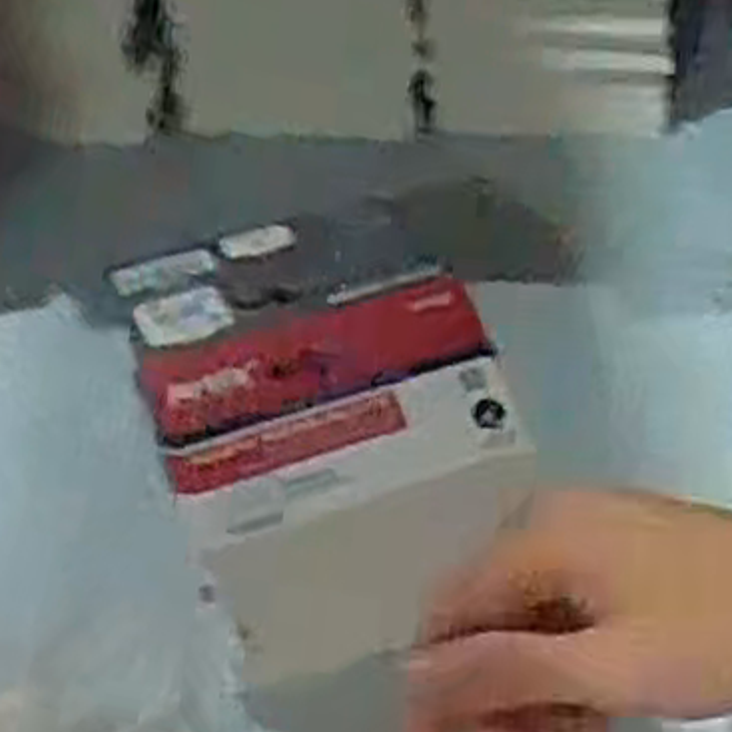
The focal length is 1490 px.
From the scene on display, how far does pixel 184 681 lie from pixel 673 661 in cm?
17.2

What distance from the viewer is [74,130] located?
2.107 feet

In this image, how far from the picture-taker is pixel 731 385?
55.3cm

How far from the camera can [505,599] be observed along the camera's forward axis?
0.369 meters

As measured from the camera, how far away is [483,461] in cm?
43.8

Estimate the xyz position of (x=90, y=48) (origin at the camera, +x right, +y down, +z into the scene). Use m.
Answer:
(-0.111, -0.128, 0.621)

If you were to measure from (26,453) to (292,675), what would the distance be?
5.46 inches

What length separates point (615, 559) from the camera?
367 mm

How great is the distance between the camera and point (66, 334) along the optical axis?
0.573 metres

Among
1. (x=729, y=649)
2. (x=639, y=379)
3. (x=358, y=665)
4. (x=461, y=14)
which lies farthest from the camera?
(x=461, y=14)

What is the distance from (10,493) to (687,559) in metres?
0.259

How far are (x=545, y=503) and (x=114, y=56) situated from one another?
33.3cm

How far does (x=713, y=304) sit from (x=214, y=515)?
0.241 meters

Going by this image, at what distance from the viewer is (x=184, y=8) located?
609 mm

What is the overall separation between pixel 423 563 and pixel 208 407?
80 millimetres

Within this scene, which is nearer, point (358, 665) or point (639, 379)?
point (358, 665)

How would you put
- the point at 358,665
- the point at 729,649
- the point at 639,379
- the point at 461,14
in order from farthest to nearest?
the point at 461,14
the point at 639,379
the point at 358,665
the point at 729,649

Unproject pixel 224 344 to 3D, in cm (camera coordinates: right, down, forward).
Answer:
(-4.3, -0.6, 45.6)

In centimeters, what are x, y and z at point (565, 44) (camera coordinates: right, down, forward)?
(8.3, -13.4, 62.2)

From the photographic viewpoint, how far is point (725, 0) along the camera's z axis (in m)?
0.617

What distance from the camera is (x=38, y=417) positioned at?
54.4cm

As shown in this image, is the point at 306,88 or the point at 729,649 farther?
the point at 306,88
